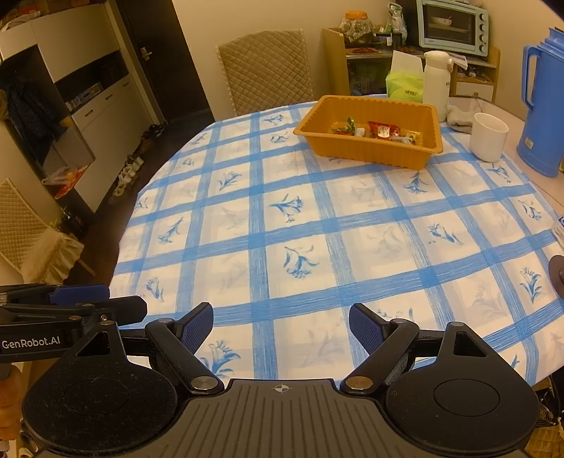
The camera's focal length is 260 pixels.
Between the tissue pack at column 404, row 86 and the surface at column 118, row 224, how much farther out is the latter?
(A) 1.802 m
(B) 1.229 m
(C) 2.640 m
B
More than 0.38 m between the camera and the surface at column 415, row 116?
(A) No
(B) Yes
B
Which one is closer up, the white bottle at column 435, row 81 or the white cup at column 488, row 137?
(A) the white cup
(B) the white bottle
A
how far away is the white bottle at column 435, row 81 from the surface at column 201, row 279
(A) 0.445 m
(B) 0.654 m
B
